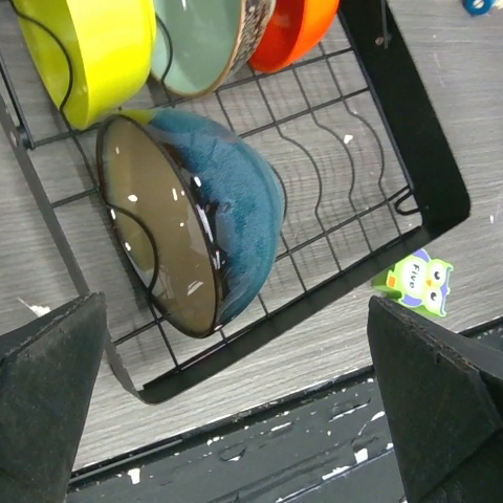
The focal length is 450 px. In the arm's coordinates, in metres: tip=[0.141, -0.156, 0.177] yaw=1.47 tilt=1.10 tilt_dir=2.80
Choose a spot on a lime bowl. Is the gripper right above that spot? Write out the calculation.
Lime bowl: at (92, 43)
Going straight down, the gripper lands at: (130, 321)
Offset right in the picture: about -0.045 m
Offset up in the picture: about 0.122 m
Picture right, in the arm's axes = (cos(yaw), sin(yaw)) = (cos(1.47), sin(1.47)) = (0.101, 0.995)
Picture up, in the arm's axes = (-sin(yaw), cos(yaw)) = (-0.995, 0.101)
Move = offset right * picture right + offset up * picture up = -0.045 * (0.101, 0.995) + 0.122 * (-0.995, 0.101) = (-0.126, -0.032) m
New position = tip + move = (0.141, -0.156) + (-0.126, -0.032) = (0.015, -0.188) m
Distance to move = sqrt((-0.126)^2 + (-0.032)^2) = 0.130 m
Lined up (within 0.02 m)? 0.130 >= 0.02, so no
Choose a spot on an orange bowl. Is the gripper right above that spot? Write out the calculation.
Orange bowl: at (296, 25)
Going straight down, the gripper lands at: (130, 321)
Offset right in the picture: about 0.075 m
Offset up in the picture: about 0.180 m
Picture right, in the arm's axes = (cos(yaw), sin(yaw)) = (cos(1.47), sin(1.47)) = (0.101, 0.995)
Picture up, in the arm's axes = (-sin(yaw), cos(yaw)) = (-0.995, 0.101)
Move = offset right * picture right + offset up * picture up = 0.075 * (0.101, 0.995) + 0.180 * (-0.995, 0.101) = (-0.172, 0.093) m
New position = tip + move = (0.141, -0.156) + (-0.172, 0.093) = (-0.031, -0.063) m
Distance to move = sqrt((-0.172)^2 + 0.093^2) = 0.196 m
Lined up (within 0.02 m)? 0.196 >= 0.02, so no
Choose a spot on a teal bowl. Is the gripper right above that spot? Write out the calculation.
Teal bowl: at (218, 210)
Going straight down, the gripper lands at: (130, 321)
Offset right in the picture: about 0.007 m
Offset up in the picture: about 0.042 m
Picture right, in the arm's axes = (cos(yaw), sin(yaw)) = (cos(1.47), sin(1.47)) = (0.101, 0.995)
Picture up, in the arm's axes = (-sin(yaw), cos(yaw)) = (-0.995, 0.101)
Move = offset right * picture right + offset up * picture up = 0.007 * (0.101, 0.995) + 0.042 * (-0.995, 0.101) = (-0.041, 0.011) m
New position = tip + move = (0.141, -0.156) + (-0.041, 0.011) = (0.100, -0.145) m
Distance to move = sqrt((-0.041)^2 + 0.011^2) = 0.042 m
Lined up (within 0.02 m)? 0.042 >= 0.02, so no
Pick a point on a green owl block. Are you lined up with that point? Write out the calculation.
Green owl block: at (420, 286)
Going straight down, the gripper lands at: (130, 321)
Offset right in the picture: about 0.236 m
Offset up in the picture: about 0.031 m
Picture right, in the arm's axes = (cos(yaw), sin(yaw)) = (cos(1.47), sin(1.47)) = (0.101, 0.995)
Picture up, in the arm's axes = (-sin(yaw), cos(yaw)) = (-0.995, 0.101)
Move = offset right * picture right + offset up * picture up = 0.236 * (0.101, 0.995) + 0.031 * (-0.995, 0.101) = (-0.007, 0.238) m
New position = tip + move = (0.141, -0.156) + (-0.007, 0.238) = (0.134, 0.082) m
Distance to move = sqrt((-0.007)^2 + 0.238^2) = 0.238 m
Lined up (within 0.02 m)? 0.238 >= 0.02, so no
